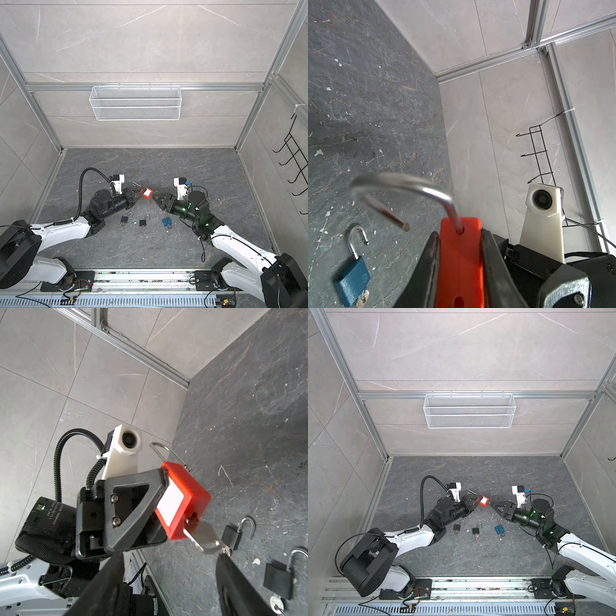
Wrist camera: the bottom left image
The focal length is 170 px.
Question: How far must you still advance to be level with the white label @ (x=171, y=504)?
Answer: Approx. 3.9 centimeters.

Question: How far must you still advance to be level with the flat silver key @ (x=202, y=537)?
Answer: Approx. 1.5 centimeters.

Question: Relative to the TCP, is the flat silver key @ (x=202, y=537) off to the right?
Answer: Yes.

